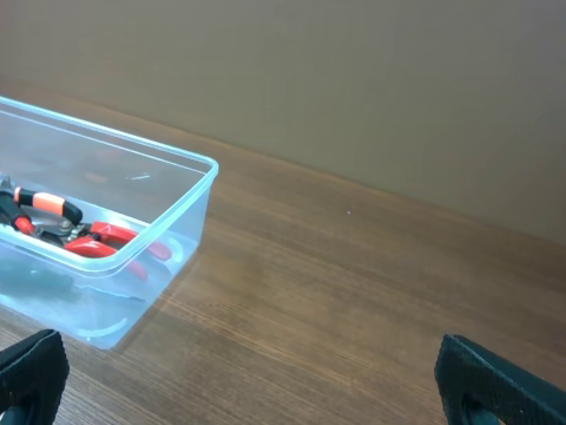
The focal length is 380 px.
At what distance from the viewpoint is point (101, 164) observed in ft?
1.319

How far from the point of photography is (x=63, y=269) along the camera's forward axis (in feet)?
0.764

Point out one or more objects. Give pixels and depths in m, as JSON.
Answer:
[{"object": "container", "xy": [186, 206], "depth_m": 0.304}]

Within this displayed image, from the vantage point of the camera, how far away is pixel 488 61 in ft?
1.665

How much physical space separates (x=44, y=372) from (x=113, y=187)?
1.188 ft

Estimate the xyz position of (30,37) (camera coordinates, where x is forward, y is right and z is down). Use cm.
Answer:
(68.5, -48.3, -33.5)

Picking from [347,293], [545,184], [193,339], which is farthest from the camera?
[545,184]

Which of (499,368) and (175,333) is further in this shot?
(175,333)

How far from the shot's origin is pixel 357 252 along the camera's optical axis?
0.466 metres

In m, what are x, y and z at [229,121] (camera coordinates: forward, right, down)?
(0.650, -0.093, -0.157)

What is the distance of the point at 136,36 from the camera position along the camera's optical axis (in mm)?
624

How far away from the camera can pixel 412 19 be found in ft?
1.667

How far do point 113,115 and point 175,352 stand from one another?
54.0 cm

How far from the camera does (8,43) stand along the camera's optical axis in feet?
2.312

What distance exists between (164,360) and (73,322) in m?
0.074

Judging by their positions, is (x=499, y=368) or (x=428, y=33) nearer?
(x=499, y=368)

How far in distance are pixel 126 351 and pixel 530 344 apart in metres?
0.373

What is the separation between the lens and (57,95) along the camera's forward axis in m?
0.720
